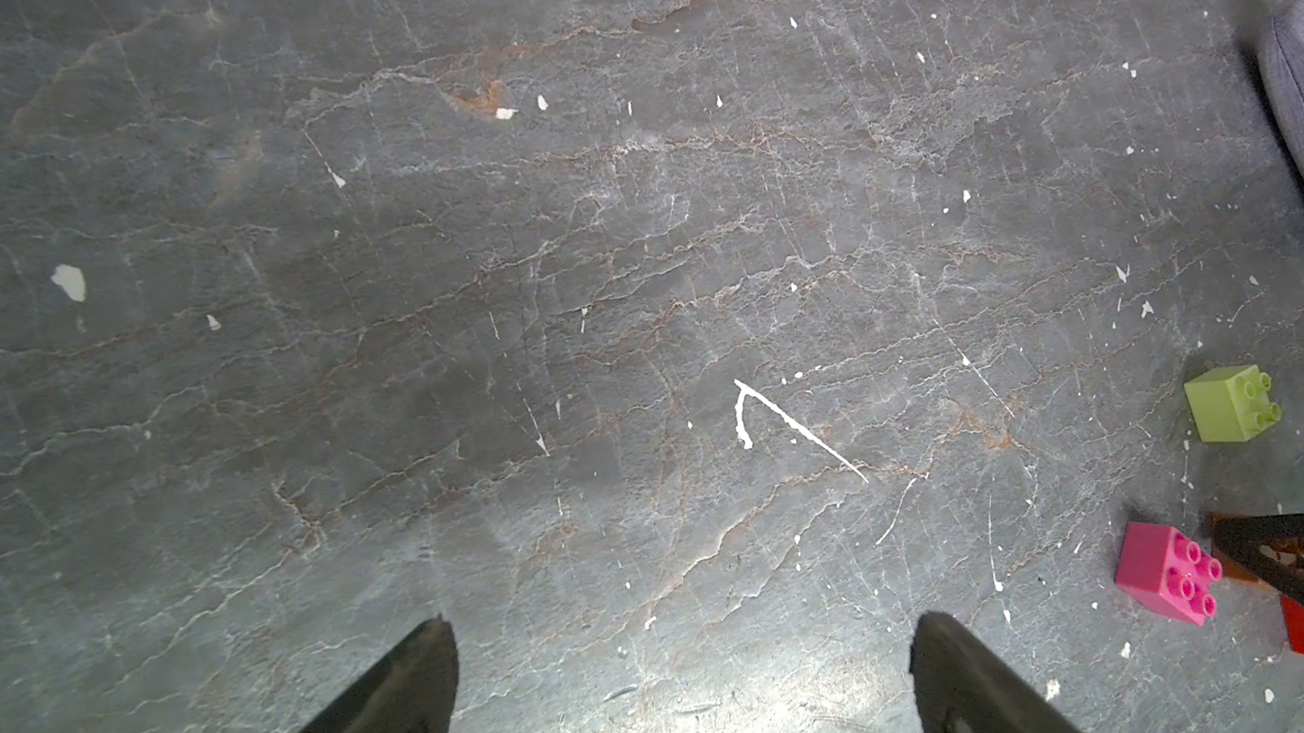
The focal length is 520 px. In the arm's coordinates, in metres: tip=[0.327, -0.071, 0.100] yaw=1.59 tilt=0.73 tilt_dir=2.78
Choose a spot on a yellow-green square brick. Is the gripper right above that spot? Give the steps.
Yellow-green square brick: pixel (1233, 410)
Where the gripper would land: (606, 571)
Error right in the image ≈ 0.327 m
Error up in the image ≈ 0.060 m
Image right, in the arm's axes = (cos(yaw), sin(yaw)) = (cos(1.59), sin(1.59)) = (-0.019, 1.000)
Image up, in the arm's axes = (-sin(yaw), cos(yaw)) = (-1.000, -0.019)
Move = error right × image right + error up × image up = 0.327 × (-0.019, 1.000) + 0.060 × (-1.000, -0.019) = (-0.066, 0.326) m
Goal = tip + move = (0.327, -0.071) + (-0.066, 0.326) = (0.261, 0.255) m
Length of the move = √((-0.066)² + 0.326²) = 0.333 m
Lined up (within 0.02 m)? 0.333 ≥ 0.02, so no
